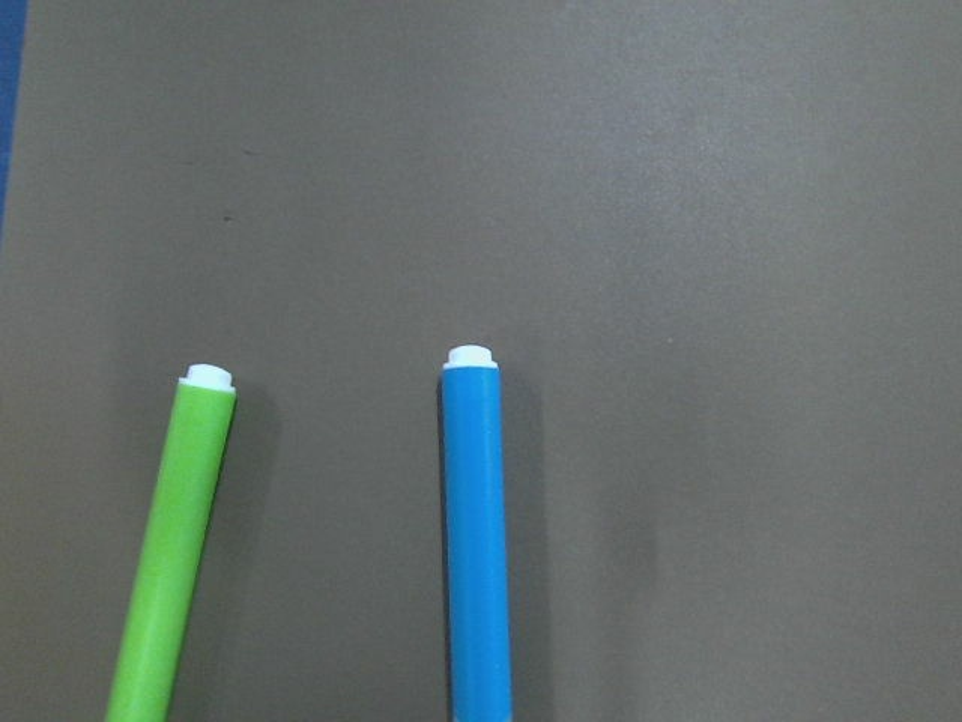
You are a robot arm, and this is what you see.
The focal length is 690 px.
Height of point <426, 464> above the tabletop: 0.0 in
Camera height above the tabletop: 7.9 in
